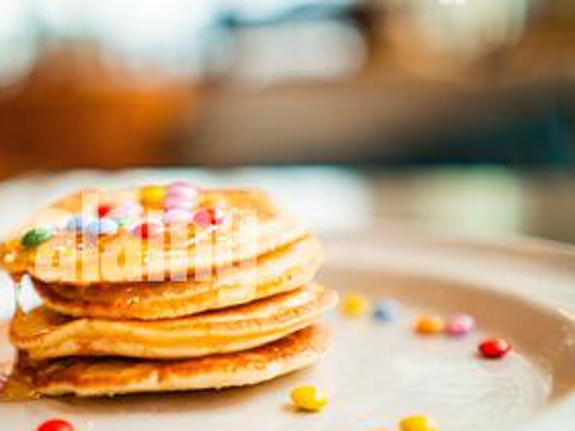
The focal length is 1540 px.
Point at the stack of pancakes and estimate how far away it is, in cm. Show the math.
Position in the image: (163, 294)
Edges: (15, 310), (327, 290)
Span in pixels = √((327 − 15)² + (310 − 290)²) = 313 px
True span ≈ 10.6 cm
Distance from the camera = focal length × true span ÷ span in pixels = 1540 × 10.6 ÷ 313 = 52.2 cm
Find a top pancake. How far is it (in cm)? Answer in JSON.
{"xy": [155, 251], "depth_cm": 51.4}
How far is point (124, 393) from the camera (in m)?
0.506
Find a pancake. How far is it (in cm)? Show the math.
Position in the image: (171, 331)
Edges: (11, 339), (331, 302)
Span in pixels = √((331 − 11)² + (339 − 302)²) = 322 px
True span ≈ 10.8 cm
Distance from the camera = focal length × true span ÷ span in pixels = 1540 × 10.8 ÷ 322 = 51.7 cm
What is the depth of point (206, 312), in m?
0.524
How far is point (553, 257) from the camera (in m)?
0.582
